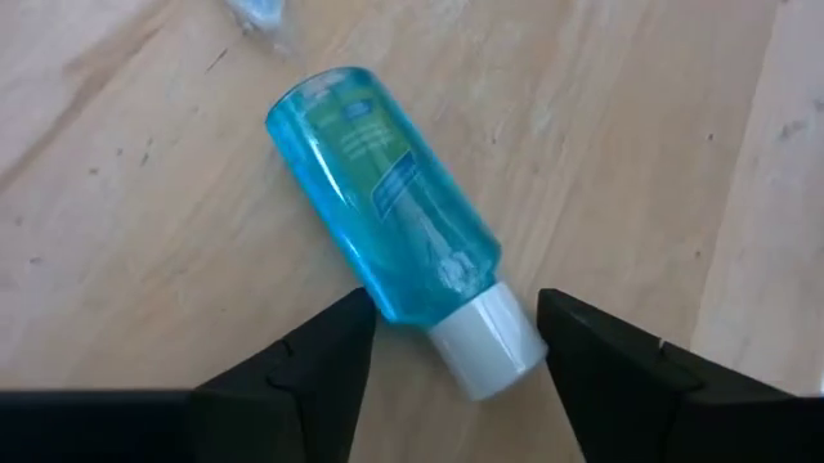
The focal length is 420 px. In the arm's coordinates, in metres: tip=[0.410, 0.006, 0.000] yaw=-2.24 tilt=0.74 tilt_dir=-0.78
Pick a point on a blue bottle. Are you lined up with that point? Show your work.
Blue bottle: at (419, 245)
Where the gripper would land, going straight down: (453, 302)
Gap right in the image: about -0.011 m
Gap up in the image: about 0.011 m
Image right, in the arm's axes = (cos(yaw), sin(yaw)) = (cos(-2.24), sin(-2.24)) = (-0.620, -0.784)
Image up, in the arm's axes = (-sin(yaw), cos(yaw)) = (0.784, -0.620)
Move = gap right * image right + gap up * image up = -0.011 * (-0.620, -0.784) + 0.011 * (0.784, -0.620) = (0.015, 0.002) m
Target = tip + move = (0.410, 0.006) + (0.015, 0.002) = (0.425, 0.008) m
Length of the move = sqrt(0.015^2 + 0.002^2) = 0.015 m
Lined up (within 0.02 m)? 0.015 < 0.02, so yes
